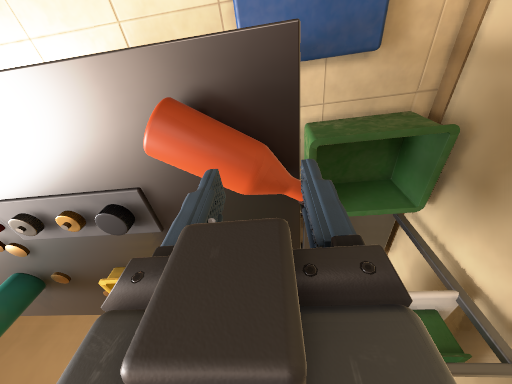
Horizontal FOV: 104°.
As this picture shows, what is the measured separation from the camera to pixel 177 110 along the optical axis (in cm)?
20.6

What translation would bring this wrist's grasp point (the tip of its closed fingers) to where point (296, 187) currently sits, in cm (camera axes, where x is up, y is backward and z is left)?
(-0.4, -10.2, -4.8)

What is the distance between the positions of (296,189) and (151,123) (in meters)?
0.179

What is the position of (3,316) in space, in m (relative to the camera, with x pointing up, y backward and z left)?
(-0.270, -0.437, 0.548)

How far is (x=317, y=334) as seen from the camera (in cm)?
5.1

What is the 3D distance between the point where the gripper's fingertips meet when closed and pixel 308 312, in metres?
0.112

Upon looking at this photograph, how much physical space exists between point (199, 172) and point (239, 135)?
6.1cm

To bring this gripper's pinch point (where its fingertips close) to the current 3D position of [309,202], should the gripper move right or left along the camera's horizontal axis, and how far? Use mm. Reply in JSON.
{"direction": "right", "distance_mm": 25}

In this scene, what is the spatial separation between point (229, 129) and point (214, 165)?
0.149ft

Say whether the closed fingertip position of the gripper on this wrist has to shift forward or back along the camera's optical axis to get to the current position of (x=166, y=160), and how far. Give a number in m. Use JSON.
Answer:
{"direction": "forward", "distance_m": 0.063}

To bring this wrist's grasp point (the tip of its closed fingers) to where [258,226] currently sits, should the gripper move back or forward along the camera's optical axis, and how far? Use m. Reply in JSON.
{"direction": "back", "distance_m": 0.104}

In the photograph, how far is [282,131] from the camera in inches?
10.33

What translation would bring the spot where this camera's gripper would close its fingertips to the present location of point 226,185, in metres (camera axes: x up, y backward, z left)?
(-0.002, -0.080, 0.039)

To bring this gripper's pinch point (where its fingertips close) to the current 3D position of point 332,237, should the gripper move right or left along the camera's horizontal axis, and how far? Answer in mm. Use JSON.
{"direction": "right", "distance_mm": 29}

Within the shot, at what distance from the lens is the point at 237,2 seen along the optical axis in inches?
28.76

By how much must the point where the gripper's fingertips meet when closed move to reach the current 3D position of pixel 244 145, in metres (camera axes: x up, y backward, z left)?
(0.042, -0.065, 0.017)

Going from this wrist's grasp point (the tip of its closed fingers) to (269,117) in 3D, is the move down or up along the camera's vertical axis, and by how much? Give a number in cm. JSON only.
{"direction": "up", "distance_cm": 8.4}

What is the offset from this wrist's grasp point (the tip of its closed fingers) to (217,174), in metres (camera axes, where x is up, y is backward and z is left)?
(0.003, 0.008, 0.032)

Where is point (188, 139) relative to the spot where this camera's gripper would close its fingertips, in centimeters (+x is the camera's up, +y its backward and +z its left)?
(4.4, -4.7, 7.3)

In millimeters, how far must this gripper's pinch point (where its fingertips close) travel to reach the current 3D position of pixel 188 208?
62
